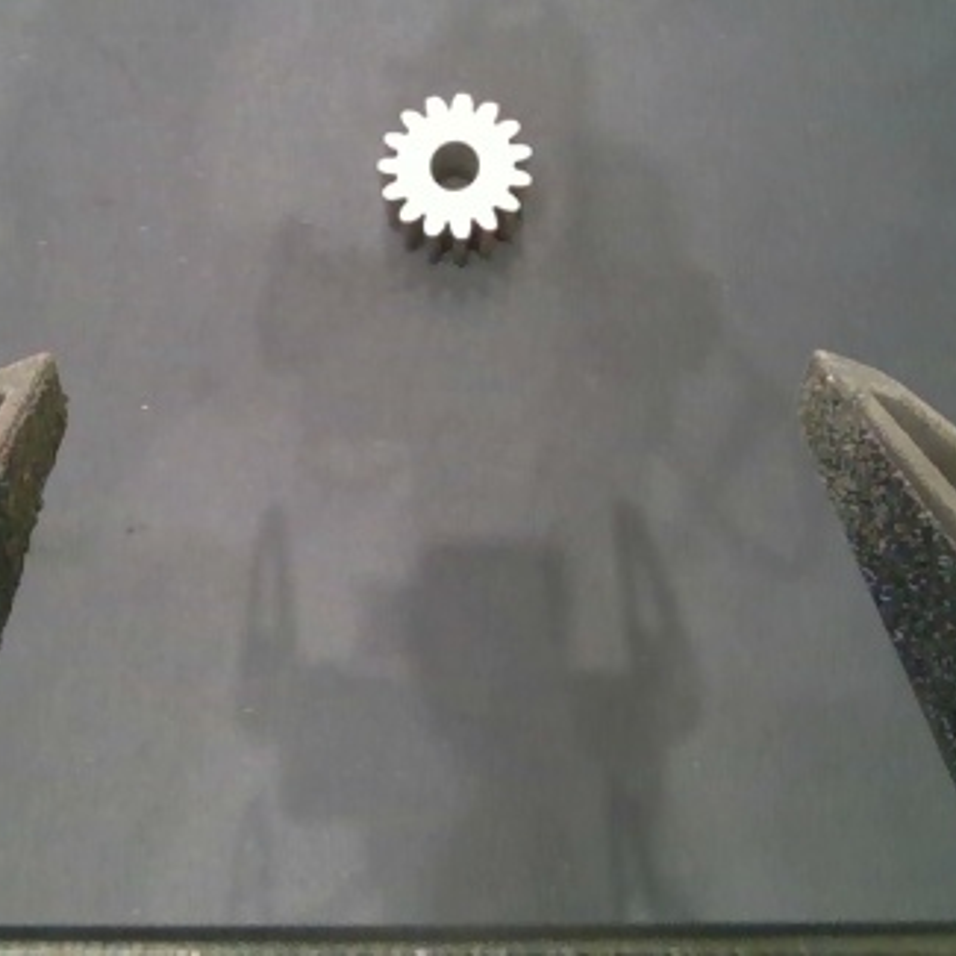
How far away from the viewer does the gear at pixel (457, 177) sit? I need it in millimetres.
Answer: 283 millimetres.
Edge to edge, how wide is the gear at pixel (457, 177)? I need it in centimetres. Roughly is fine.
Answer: 4 centimetres.
